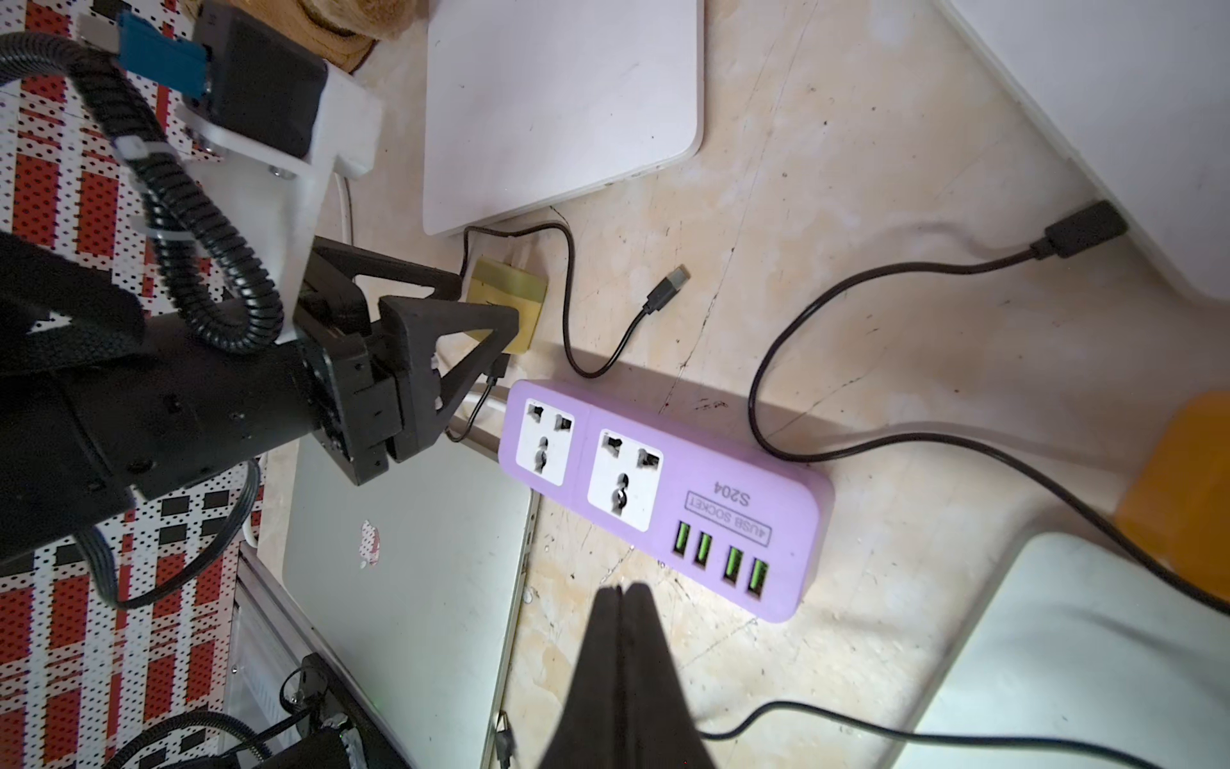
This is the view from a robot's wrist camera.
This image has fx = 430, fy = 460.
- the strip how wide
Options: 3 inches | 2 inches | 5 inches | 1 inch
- 3 inches
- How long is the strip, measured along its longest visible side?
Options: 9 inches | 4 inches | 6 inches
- 6 inches
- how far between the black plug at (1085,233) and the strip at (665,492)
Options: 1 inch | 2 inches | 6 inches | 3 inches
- 6 inches
